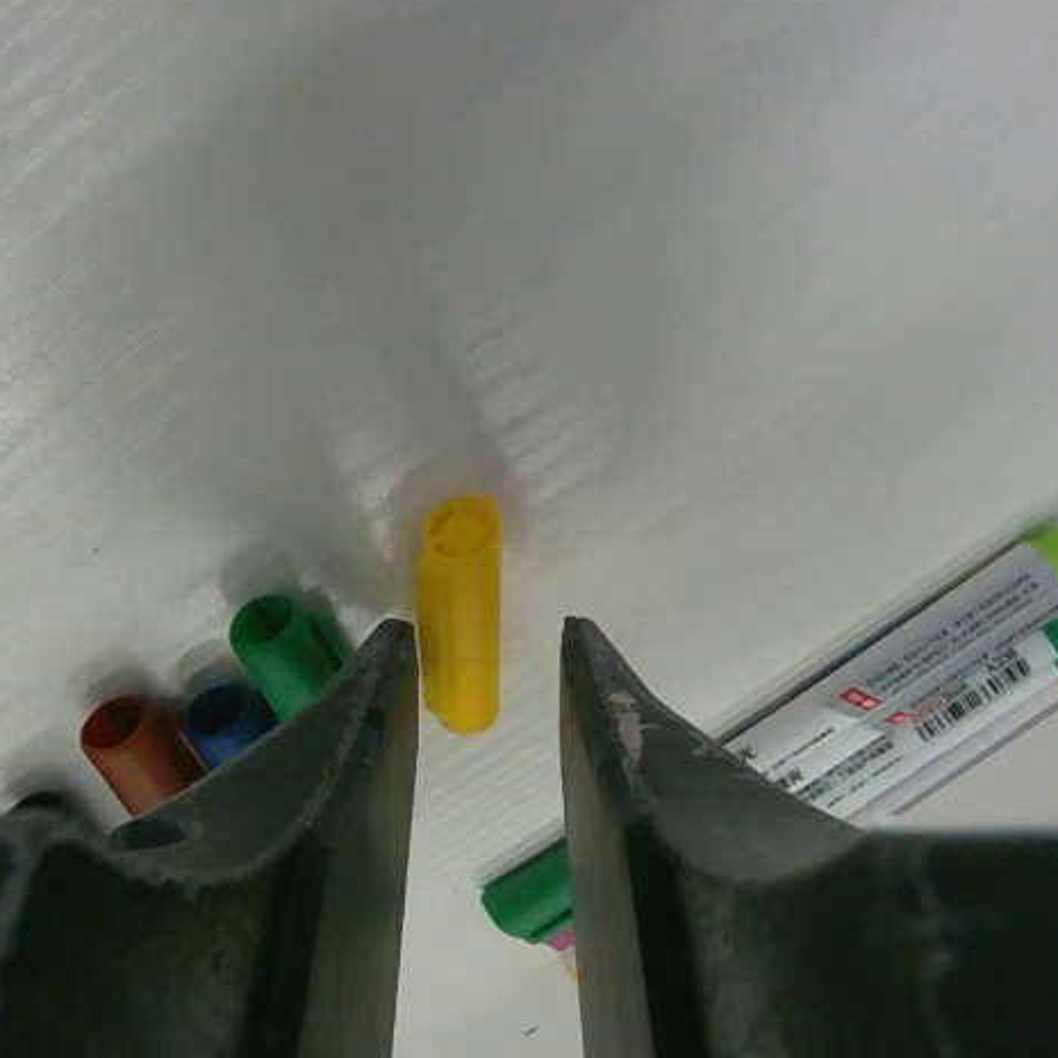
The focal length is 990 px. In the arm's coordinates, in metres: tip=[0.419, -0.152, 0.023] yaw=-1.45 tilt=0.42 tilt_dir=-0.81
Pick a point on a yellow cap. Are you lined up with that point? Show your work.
Yellow cap: pixel (460, 558)
Where the gripper would land: (488, 637)
Offset right in the picture: about -0.003 m
Offset up in the picture: about 0.015 m
Picture right, in the arm's axes = (cos(yaw), sin(yaw)) = (cos(-1.45), sin(-1.45)) = (0.121, -0.993)
Picture up, in the arm's axes = (-sin(yaw), cos(yaw)) = (0.993, 0.121)
Move = offset right * picture right + offset up * picture up = -0.003 * (0.121, -0.993) + 0.015 * (0.993, 0.121) = (0.015, 0.005) m
Goal = tip + move = (0.419, -0.152) + (0.015, 0.005) = (0.434, -0.147) m
Distance to move = sqrt(0.015^2 + 0.005^2) = 0.016 m
Lined up (within 0.02 m)? 0.016 < 0.02, so yes
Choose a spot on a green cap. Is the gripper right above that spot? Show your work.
Green cap: pixel (529, 897)
Where the gripper would land: (488, 637)
Offset right in the picture: about 0.009 m
Offset up in the picture: about -0.082 m
Picture right, in the arm's axes = (cos(yaw), sin(yaw)) = (cos(-1.45), sin(-1.45)) = (0.121, -0.993)
Picture up, in the arm's axes = (-sin(yaw), cos(yaw)) = (0.993, 0.121)
Move = offset right * picture right + offset up * picture up = 0.009 * (0.121, -0.993) + (-0.082) * (0.993, 0.121) = (-0.080, -0.019) m
Goal = tip + move = (0.419, -0.152) + (-0.080, -0.019) = (0.339, -0.171) m
Distance to move = sqrt((-0.080)^2 + (-0.019)^2) = 0.082 m
Lined up (within 0.02 m)? 0.082 >= 0.02, so no
